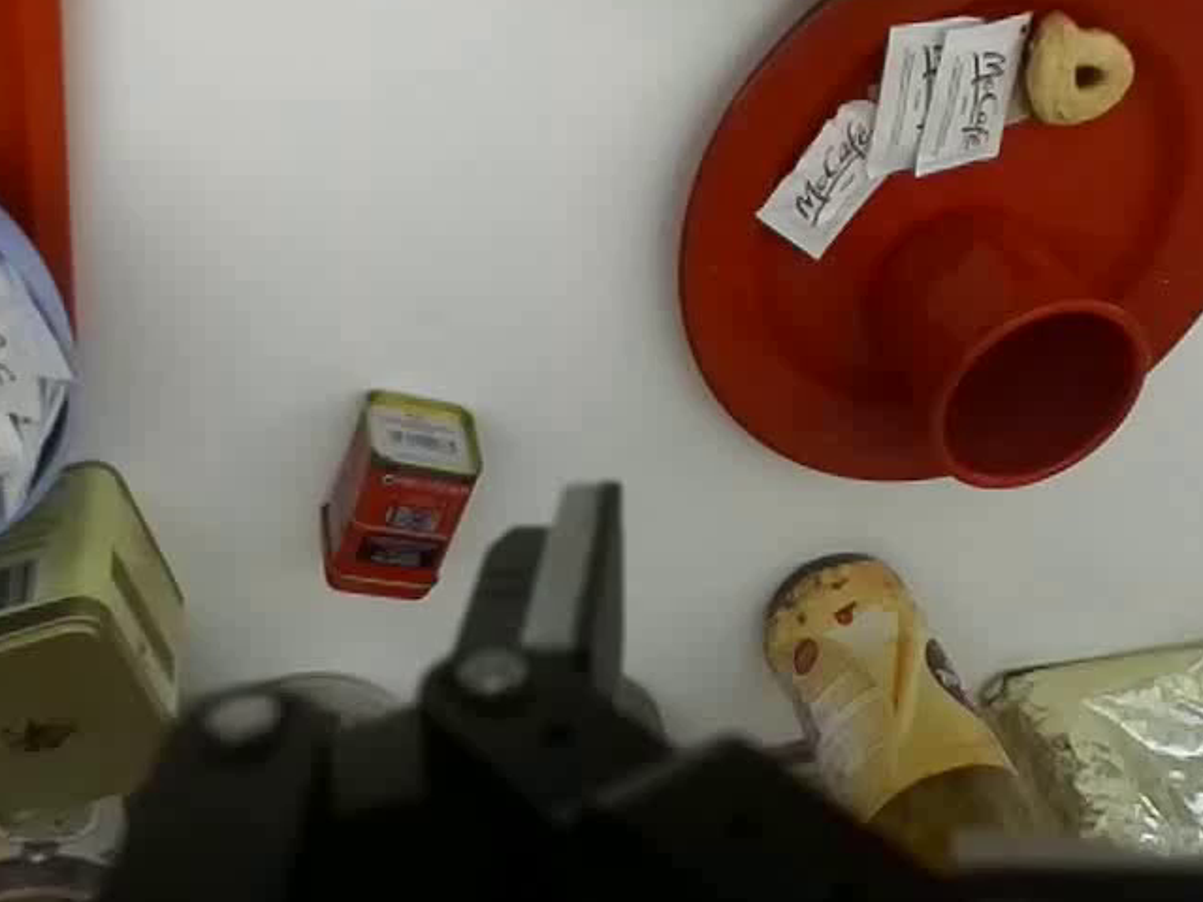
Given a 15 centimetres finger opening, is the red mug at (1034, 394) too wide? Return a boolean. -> false
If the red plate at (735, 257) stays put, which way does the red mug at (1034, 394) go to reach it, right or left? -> left
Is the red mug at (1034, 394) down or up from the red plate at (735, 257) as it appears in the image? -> down
